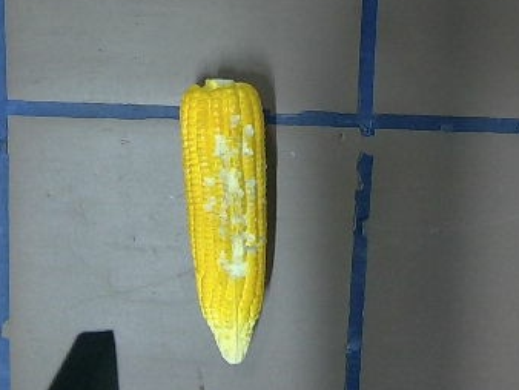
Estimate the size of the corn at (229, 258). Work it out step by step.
Physical size ~ 18.0 cm
Edges: (219, 81), (236, 363)
Size in pixels = sqrt((236 - 219)**2 + (363 - 81)**2) = 283 px
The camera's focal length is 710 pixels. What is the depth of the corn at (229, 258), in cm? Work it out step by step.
Depth = focal length * physical size / size in pixels = 710 * 18.0 / 283 = 45.2 cm
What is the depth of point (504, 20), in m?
0.452
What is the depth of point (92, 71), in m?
0.458
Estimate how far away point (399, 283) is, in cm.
47.7
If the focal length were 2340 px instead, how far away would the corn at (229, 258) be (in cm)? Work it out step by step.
Depth = focal length * physical size / size in pixels = 2340 * 18.0 / 283 = 148.8 cm
